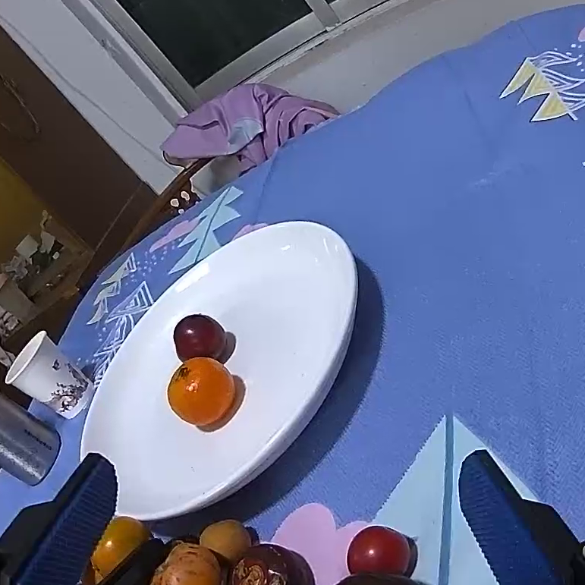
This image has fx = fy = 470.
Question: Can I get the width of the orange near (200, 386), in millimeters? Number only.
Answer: 43

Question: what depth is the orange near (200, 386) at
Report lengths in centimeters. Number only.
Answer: 29.1

